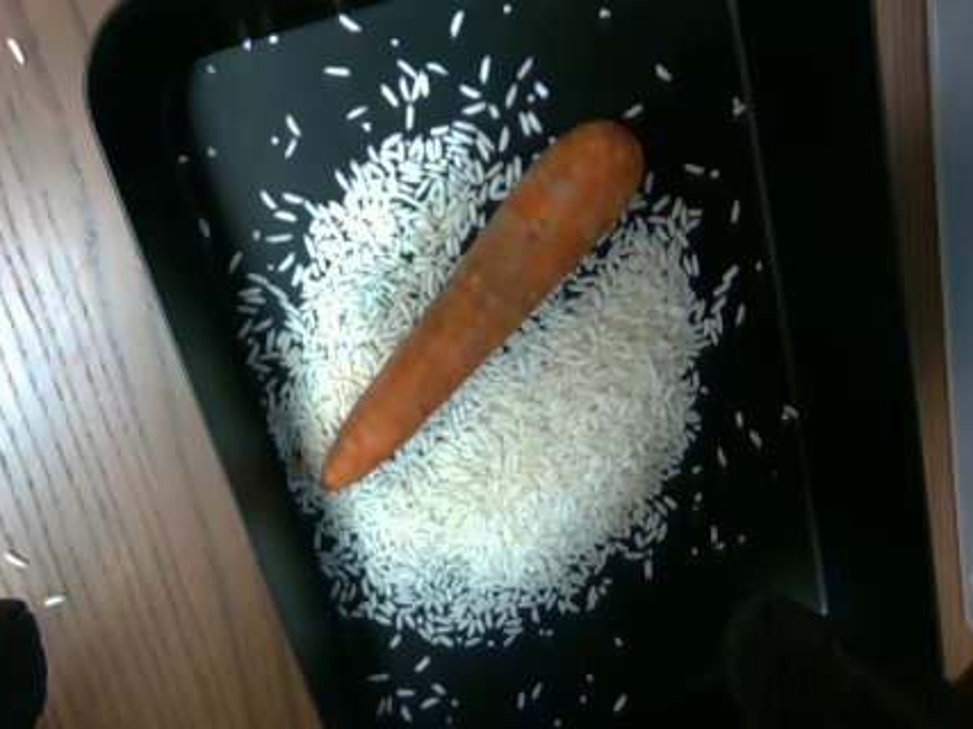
Does dragging the black tray located at [757, 30] leftward take it away from the middle of the image? Return JSON.
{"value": "no"}

As the wrist camera sees it, which direction, right or left, takes the gripper away from contact with the carrot? Return JSON.
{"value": "left"}

